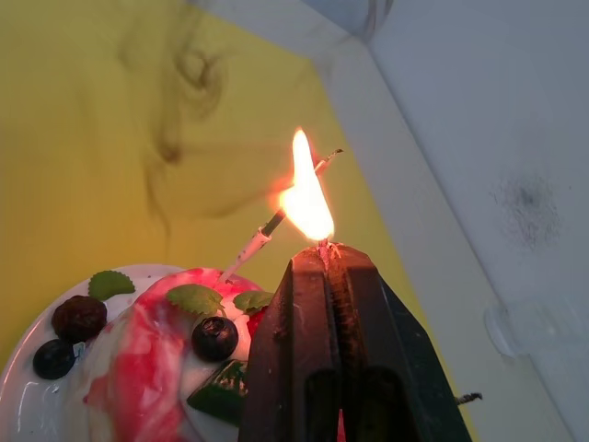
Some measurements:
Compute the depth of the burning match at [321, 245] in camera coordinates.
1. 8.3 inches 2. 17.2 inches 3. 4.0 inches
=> 3.
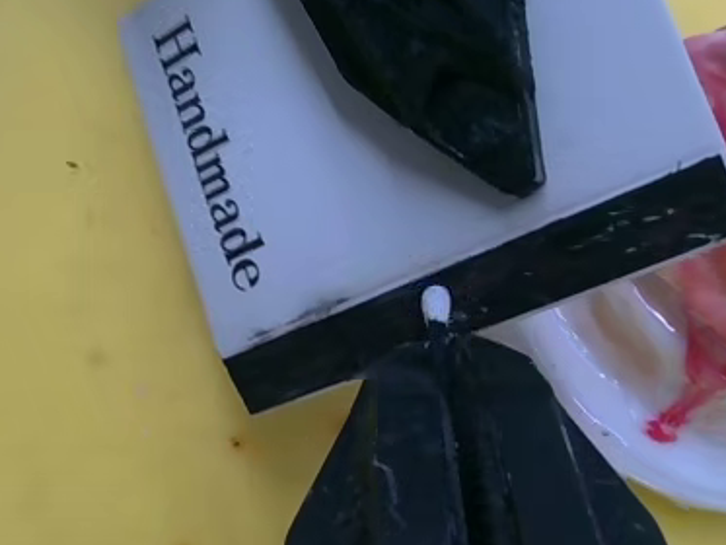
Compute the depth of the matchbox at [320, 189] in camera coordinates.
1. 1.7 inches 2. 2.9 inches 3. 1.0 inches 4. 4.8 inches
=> 4.
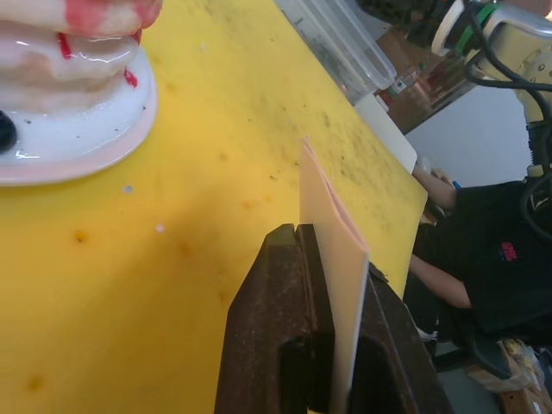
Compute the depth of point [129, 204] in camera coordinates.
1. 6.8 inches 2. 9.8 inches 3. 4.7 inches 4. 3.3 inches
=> 3.
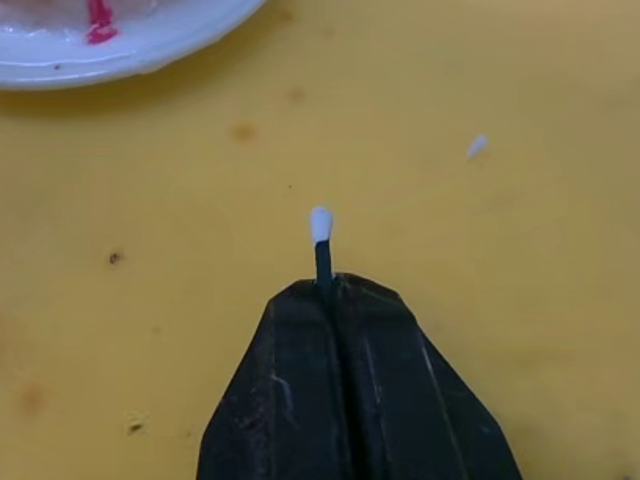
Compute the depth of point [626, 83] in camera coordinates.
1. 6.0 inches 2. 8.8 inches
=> 1.
